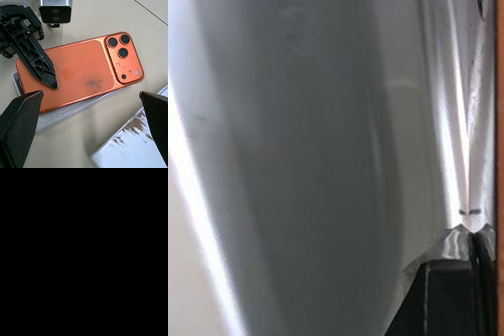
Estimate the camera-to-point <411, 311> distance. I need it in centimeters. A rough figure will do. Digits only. 7
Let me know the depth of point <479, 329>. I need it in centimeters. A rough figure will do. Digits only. 6
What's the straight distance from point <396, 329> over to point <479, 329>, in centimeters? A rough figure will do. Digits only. 1
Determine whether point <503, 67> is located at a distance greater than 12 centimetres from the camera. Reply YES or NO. NO
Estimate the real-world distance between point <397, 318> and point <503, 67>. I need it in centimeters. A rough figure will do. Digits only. 3
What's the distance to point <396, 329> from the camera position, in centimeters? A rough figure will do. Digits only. 7
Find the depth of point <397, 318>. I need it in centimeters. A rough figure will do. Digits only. 7
